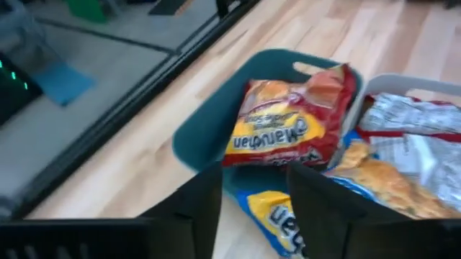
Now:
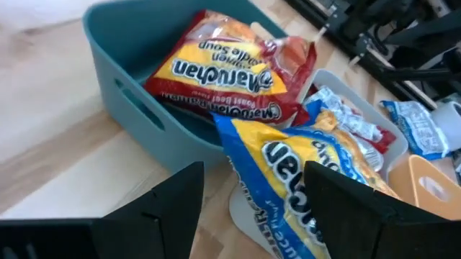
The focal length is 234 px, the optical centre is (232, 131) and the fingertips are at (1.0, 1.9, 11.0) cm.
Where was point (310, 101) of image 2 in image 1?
[368, 116]
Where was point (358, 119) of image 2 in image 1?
[443, 113]
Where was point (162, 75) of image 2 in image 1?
[229, 152]
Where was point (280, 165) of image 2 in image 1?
[283, 225]
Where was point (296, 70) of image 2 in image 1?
[335, 99]
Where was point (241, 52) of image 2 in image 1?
[272, 115]
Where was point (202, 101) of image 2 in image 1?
[260, 161]
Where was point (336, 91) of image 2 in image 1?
[405, 89]
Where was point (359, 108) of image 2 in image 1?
[449, 93]
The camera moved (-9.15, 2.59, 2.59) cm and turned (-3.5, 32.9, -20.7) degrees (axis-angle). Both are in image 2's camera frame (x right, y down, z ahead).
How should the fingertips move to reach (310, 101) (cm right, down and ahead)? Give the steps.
In image 1: (368, 116)
Lens distortion: small
With the camera's turn undone = (368, 116) rotated by (3.5, -32.9, 20.7) degrees = (223, 125)
Disparity in x = 223 - 310 = -87 px
Pixels from centre = 223 - 232 = -9 px
Depth = (focal length * move right - pixels from centre * move ahead) / disparity = (234 * (-9.15) - (-9) * 2.59) / (-87) = (-2141.1 - (-23.31)) / (-87) = -2117.79 / (-87) = 24.3 cm
Right of the camera = (x - centre x) * depth / focal length = (310 - 232) * 24.3 / 234 = 8.1 cm
Down from the camera = (y - centre y) * depth / focal length = (101 - 131) * 24.3 / 234 = -3.1 cm
Offset = (right, down, depth) - fingertips = (8.1, -3.1, 24.3) - (1.0, 1.9, 11.0) = (7.1, -5.0, 13.3) cm
Between the fingers? no
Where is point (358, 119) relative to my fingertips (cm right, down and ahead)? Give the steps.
In image 1: (443, 113)
Lens distortion: small
With the camera's turn undone = (443, 113) rotated by (3.5, -32.9, 20.7) degrees = (269, 141)
Disparity in x = 269 - 358 = -89 px
Pixels from centre = 269 - 232 = 37 px
Depth = (focal length * move right - pixels from centre * move ahead) / disparity = (234 * (-9.15) - 37 * 2.59) / (-89) = (-2141.1 - 95.83) / (-89) = -2236.93 / (-89) = 25.1 cm
Right of the camera = (x - centre x) * depth / focal length = (358 - 232) * 25.1 / 234 = 13.5 cm
Down from the camera = (y - centre y) * depth / focal length = (119 - 131) * 25.1 / 234 = -1.3 cm
Offset = (right, down, depth) - fingertips = (13.5, -1.3, 25.1) - (1.0, 1.9, 11.0) = (12.5, -3.2, 14.1) cm
Between the fingers? no
